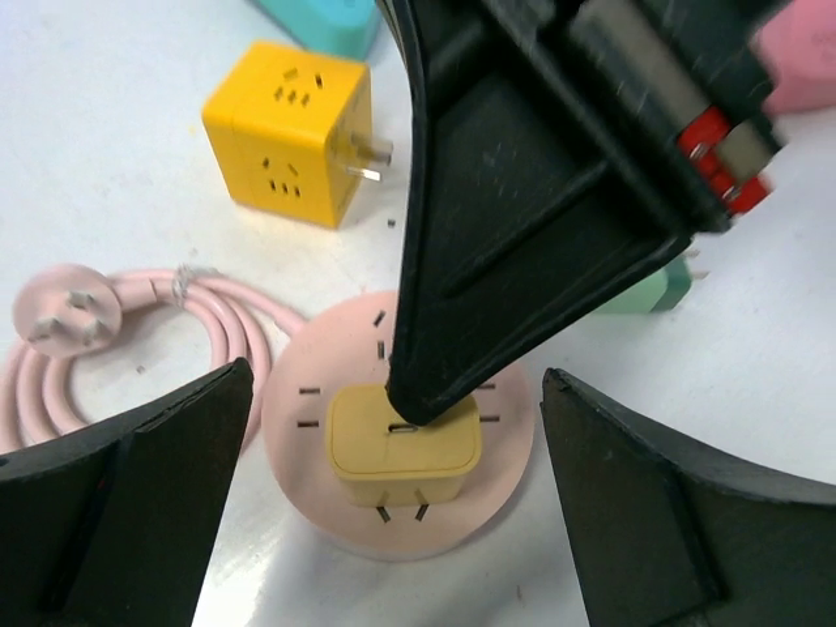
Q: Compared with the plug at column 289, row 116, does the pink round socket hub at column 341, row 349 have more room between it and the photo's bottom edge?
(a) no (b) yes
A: (a) no
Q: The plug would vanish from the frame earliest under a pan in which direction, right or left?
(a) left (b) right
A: (b) right
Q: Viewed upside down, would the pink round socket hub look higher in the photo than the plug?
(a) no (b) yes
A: (b) yes
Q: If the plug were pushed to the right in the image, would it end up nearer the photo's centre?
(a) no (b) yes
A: (b) yes
